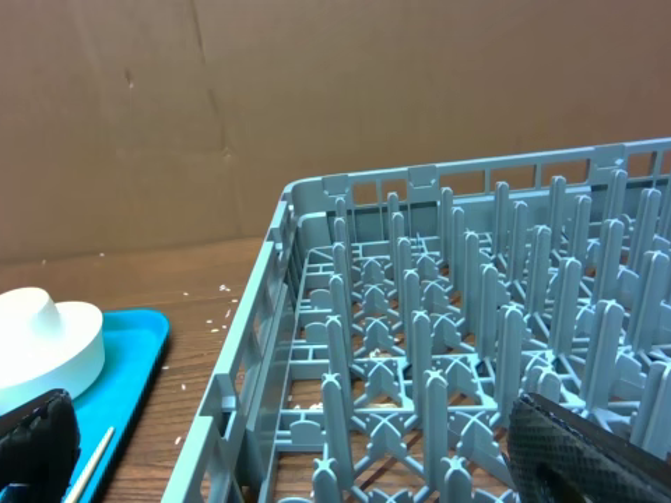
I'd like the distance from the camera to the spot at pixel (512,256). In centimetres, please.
44.6 centimetres or so.
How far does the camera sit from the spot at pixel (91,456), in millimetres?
The spot at pixel (91,456) sits about 309 millimetres away.
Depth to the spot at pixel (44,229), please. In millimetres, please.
Roughly 636 millimetres.
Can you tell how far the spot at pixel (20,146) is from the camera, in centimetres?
57.6 centimetres, roughly.
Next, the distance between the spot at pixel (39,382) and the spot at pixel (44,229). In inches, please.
Straight line: 15.5 inches.
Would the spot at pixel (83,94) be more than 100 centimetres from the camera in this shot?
Nope.
